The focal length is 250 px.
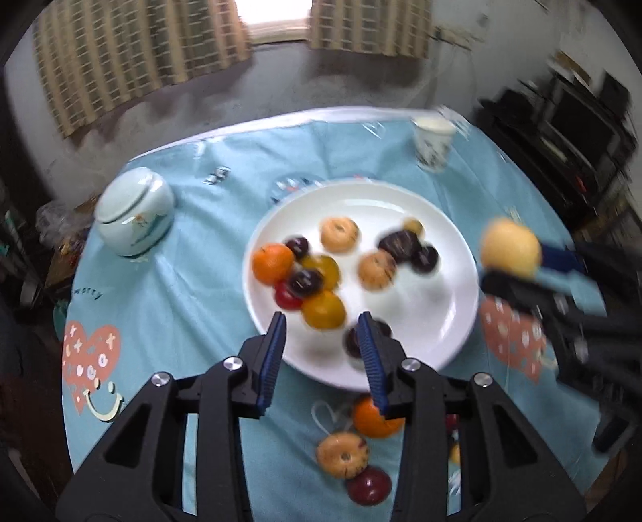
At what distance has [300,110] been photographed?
90.1cm

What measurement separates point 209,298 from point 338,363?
0.159 m

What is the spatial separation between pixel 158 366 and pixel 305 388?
0.543 ft

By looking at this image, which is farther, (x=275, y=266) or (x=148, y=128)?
(x=148, y=128)

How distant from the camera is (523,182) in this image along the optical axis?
1.171 feet

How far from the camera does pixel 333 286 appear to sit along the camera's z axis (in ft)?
0.788

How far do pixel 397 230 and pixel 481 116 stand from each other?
1.233m

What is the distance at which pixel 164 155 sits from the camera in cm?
43.2

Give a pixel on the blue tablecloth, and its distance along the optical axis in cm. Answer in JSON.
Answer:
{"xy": [193, 304], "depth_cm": 25.0}

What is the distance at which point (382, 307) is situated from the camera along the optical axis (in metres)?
0.249

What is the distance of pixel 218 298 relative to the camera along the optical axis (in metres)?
0.259

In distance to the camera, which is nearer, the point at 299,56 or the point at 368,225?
the point at 368,225

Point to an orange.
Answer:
[375, 417]

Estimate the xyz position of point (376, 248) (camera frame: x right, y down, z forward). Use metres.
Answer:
(0.066, -0.007, 0.289)

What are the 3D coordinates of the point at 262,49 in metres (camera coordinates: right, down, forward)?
(-0.211, -0.737, 0.638)

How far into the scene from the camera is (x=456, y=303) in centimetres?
23.8

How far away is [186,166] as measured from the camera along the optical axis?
1.323 ft

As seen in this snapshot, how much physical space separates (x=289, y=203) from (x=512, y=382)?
352mm

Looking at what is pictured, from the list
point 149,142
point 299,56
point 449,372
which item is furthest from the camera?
point 149,142
